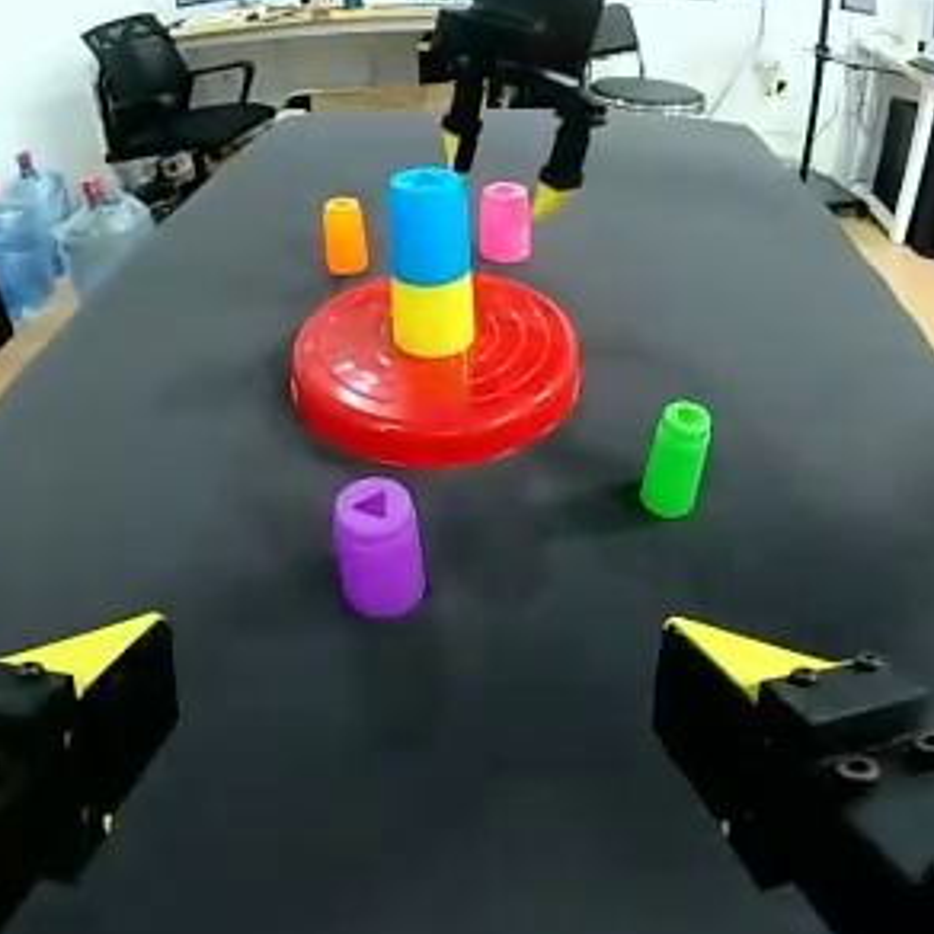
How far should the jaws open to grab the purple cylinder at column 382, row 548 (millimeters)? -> Around 35mm
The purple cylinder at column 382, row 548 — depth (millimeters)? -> Around 254mm
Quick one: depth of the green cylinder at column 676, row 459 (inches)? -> Around 11.4in
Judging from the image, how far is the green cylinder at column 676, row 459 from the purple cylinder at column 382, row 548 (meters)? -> Around 0.139m
